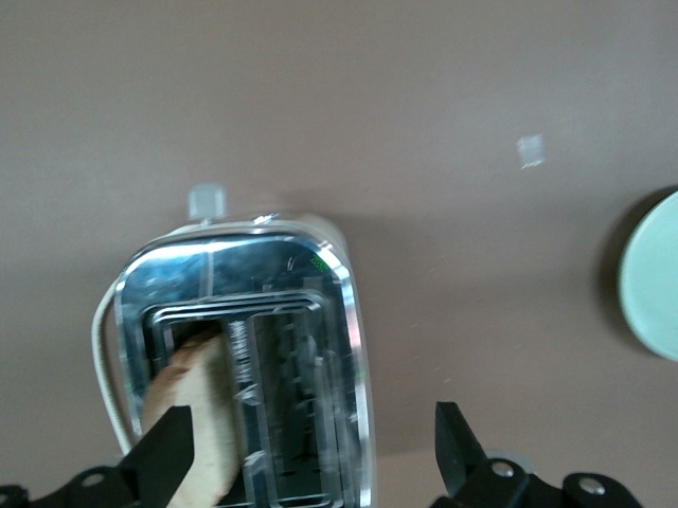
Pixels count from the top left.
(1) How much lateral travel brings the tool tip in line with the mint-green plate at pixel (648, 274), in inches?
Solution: 13 inches to the right.
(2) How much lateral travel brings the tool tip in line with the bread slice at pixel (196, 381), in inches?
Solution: 3 inches to the left.
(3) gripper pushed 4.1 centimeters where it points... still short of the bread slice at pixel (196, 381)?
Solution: Yes.
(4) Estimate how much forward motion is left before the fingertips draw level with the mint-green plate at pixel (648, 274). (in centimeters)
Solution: 28 centimeters.
